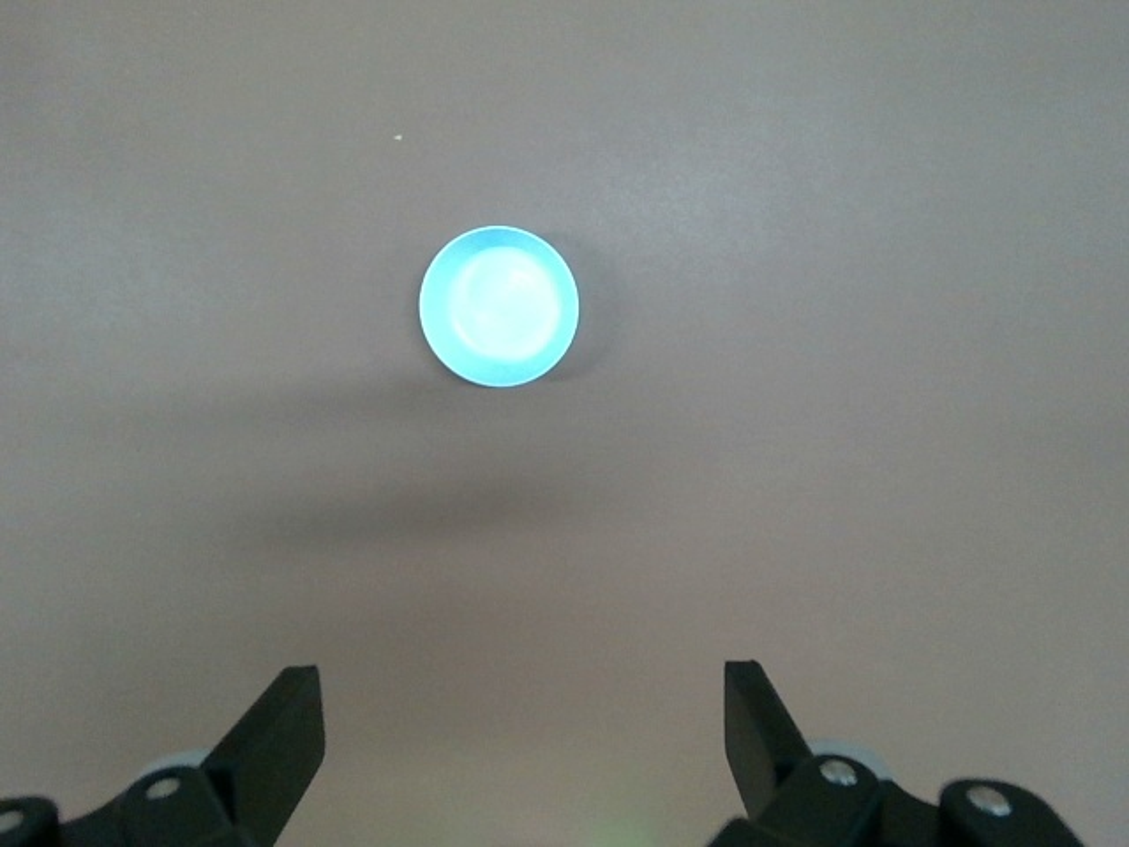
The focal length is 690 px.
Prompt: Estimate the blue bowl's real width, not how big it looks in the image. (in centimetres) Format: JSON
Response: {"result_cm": 12.7}

